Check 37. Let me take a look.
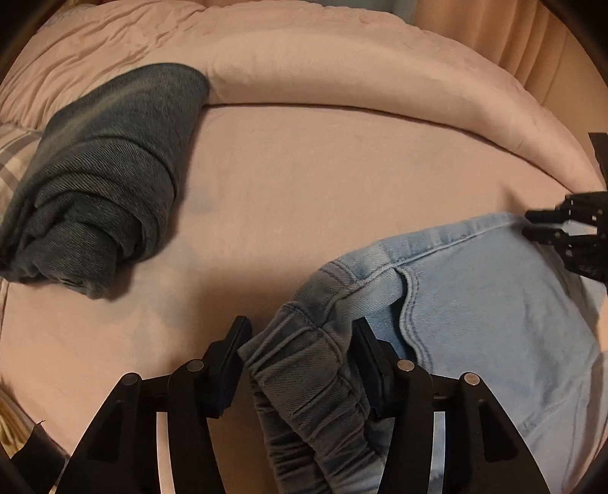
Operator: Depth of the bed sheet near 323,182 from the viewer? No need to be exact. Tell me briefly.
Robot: I'd estimate 170 millimetres.
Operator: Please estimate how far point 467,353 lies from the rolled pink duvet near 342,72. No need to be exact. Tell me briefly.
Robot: About 268 millimetres apart.
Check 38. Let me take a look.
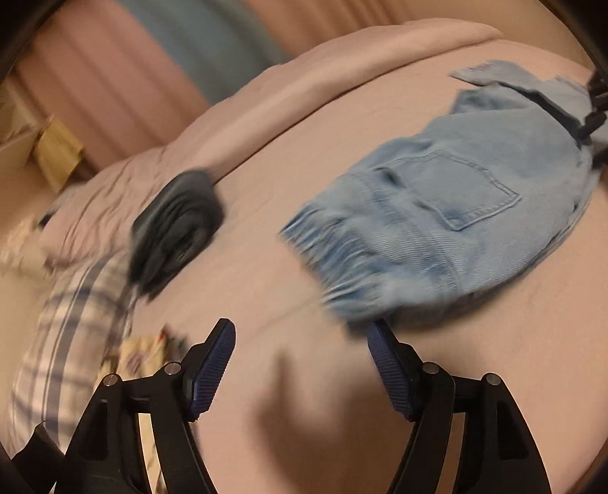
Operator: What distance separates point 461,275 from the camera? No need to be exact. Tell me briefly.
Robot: 103 millimetres from the camera.
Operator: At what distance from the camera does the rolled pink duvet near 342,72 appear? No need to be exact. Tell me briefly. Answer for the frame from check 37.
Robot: The camera is 183 millimetres from the rolled pink duvet near 342,72.
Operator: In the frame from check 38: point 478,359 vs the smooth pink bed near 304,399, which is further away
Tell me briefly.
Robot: the smooth pink bed near 304,399
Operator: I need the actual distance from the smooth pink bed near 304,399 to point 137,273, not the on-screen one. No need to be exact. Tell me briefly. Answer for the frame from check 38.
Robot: Close to 310 millimetres.
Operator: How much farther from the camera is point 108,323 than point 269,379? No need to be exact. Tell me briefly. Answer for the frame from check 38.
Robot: That's about 134 millimetres.
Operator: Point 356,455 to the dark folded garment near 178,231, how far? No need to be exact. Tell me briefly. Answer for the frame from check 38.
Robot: About 324 millimetres, straight-line.
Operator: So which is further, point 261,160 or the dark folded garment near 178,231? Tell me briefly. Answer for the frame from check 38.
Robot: I'd go with point 261,160.
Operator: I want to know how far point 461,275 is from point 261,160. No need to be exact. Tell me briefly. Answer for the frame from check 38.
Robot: It's about 412 millimetres.
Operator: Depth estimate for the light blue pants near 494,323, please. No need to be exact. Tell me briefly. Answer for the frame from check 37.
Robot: Estimated at 117 millimetres.
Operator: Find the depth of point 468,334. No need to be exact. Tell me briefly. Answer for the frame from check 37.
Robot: 114 millimetres.
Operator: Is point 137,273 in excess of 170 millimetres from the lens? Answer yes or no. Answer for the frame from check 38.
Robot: Yes
